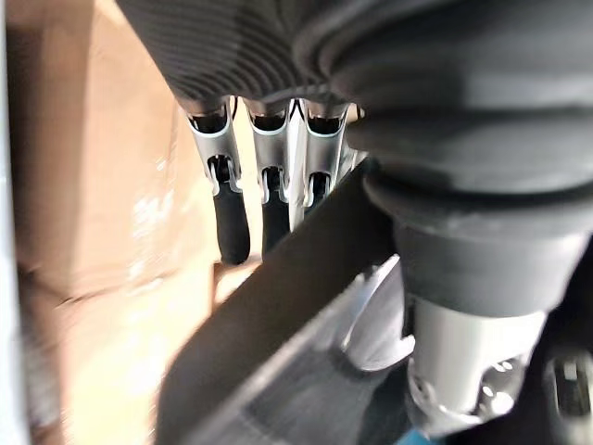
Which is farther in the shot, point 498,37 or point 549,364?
point 549,364

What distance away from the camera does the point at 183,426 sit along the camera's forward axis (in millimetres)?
78

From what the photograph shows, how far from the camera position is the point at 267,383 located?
80 mm

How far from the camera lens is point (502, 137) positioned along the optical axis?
4.5cm

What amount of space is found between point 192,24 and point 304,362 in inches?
3.74

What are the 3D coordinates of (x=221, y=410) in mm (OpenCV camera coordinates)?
(-23, 50, 79)

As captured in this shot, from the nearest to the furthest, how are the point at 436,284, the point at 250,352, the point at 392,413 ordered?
the point at 436,284, the point at 250,352, the point at 392,413

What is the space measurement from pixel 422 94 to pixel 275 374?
7.8cm

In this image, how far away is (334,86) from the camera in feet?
0.225

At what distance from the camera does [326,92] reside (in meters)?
0.085

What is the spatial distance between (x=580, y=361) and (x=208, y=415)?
0.114 metres

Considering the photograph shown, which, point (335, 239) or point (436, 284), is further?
point (335, 239)

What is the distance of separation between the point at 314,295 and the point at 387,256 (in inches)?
0.96

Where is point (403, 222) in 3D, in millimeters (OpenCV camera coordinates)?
(22, -2, 62)

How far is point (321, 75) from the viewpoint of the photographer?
70mm

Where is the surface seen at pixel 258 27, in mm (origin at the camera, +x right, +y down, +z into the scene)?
(-10, -45, 62)

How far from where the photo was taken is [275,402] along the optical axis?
0.293 ft

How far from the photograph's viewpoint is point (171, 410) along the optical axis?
8.1cm

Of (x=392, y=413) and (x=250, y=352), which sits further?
(x=392, y=413)

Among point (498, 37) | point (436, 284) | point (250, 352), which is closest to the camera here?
point (498, 37)

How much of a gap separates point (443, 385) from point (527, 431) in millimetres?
61

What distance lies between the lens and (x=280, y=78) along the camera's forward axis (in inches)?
3.13

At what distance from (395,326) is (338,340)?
0.023 meters
